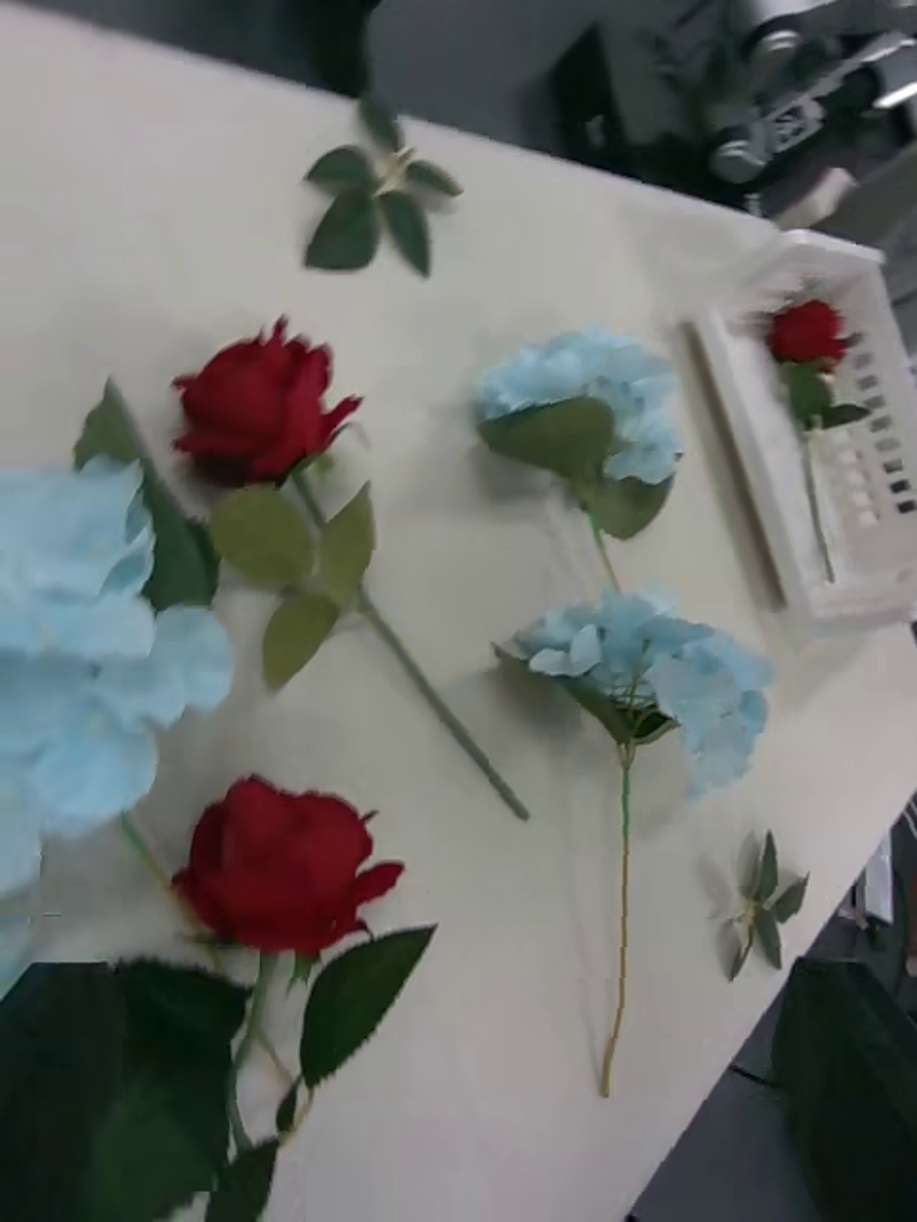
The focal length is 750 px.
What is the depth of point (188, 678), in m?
0.245
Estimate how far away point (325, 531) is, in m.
0.370
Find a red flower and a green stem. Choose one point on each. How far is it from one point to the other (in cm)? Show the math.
Red flower: pixel (258, 863), depth ≈ 29.1 cm
Green stem: pixel (363, 604), depth ≈ 41.4 cm
Offset in the image plane ≈ 10.6 cm
Depth offset = 41.4 - 29.1 = 12.3 cm
Straight-line distance = sqrt(offset in the image plane^2 + depth offset^2) = sqrt(10.6^2 + 12.3^2) = 16.2 cm
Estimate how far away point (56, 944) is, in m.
0.288
